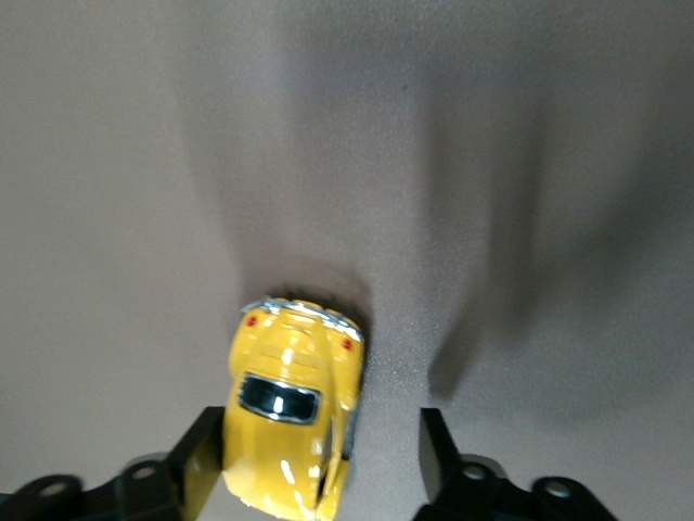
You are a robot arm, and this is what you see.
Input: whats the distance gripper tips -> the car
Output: Something like 4.7 centimeters.
